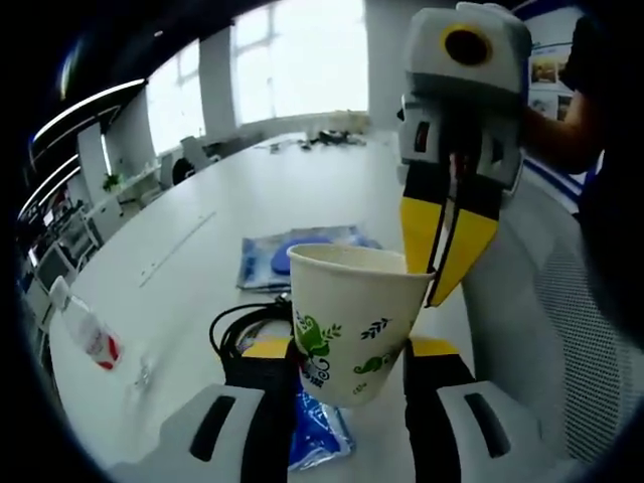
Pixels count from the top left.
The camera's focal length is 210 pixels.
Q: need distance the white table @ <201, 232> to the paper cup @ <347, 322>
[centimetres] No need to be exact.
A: ~48 cm
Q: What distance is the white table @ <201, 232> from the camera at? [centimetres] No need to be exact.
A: It's roughly 42 cm from the lens.
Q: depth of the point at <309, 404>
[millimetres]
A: 158 mm from the camera.
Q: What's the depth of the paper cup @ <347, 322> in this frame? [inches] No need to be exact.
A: Estimated at 3 in.
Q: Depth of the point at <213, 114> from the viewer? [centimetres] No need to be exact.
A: It's 218 cm away.
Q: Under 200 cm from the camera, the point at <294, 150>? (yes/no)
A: Yes.
